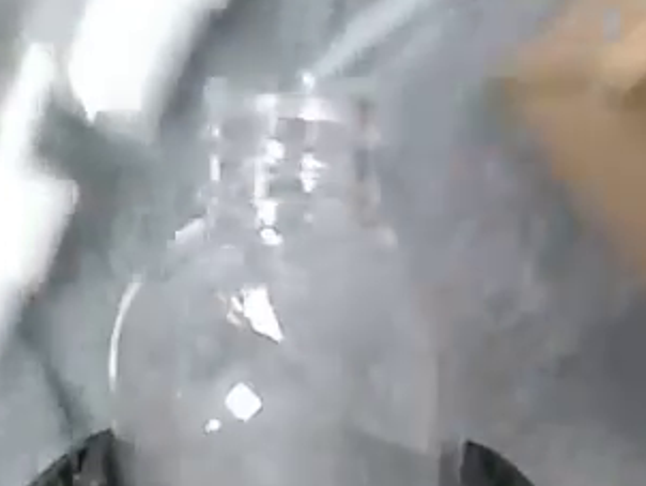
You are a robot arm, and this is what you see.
Distance from the surface at (x=540, y=420) to the surface at (x=437, y=11)? In mm, please. Digits only.
77
I need the depth offset of the surface at (x=26, y=424) relative to the surface at (x=572, y=146), please. In mm, please. Digits only.
24
what depth is the surface at (x=437, y=11) at
In mm, please. Digits only.
170
What's the camera's distance to the surface at (x=480, y=114)? In mm, please. Digits only.
173
distance from camera to the surface at (x=499, y=131)? In mm, please. Digits only.
174
